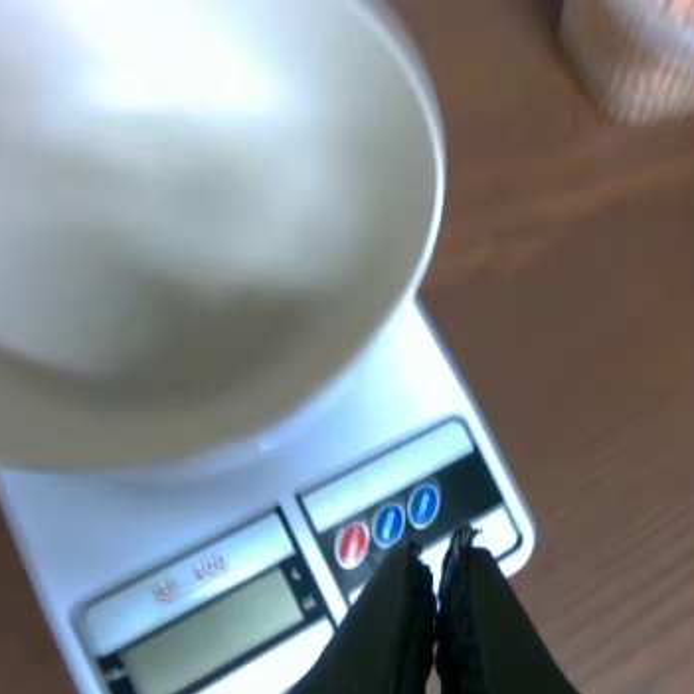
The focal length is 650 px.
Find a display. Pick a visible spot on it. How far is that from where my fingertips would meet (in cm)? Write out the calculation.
Where the fingertips would meet: pixel (435, 583), depth ~ 9.5 cm
Display: pixel (210, 639), depth ~ 20.0 cm
Forward = object depth - fingertip depth = 20.0 - 9.5 = 10.5 cm
Right of the fingertips ~ -7.2 cm
Down from the fingertips ~ 5.5 cm
Straight-line distance = sqrt(forward**2 + right**2 + down**2) = sqrt(10.5**2 + (-7.2)**2 + 5.5**2) = 13.9 cm
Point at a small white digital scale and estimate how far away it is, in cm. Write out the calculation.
Location: (196, 574)
Edges: (49, 622), (494, 445)
Size in the image = sqrt((494 - 49)**2 + (622 - 445)**2) = 479 px
True size ~ 15.3 cm
Depth = focal length * true size / size in the image = 650 * 15.3 / 479 = 20.8 cm
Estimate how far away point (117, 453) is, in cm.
14.4
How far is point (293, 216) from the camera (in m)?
0.232
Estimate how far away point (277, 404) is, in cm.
15.4
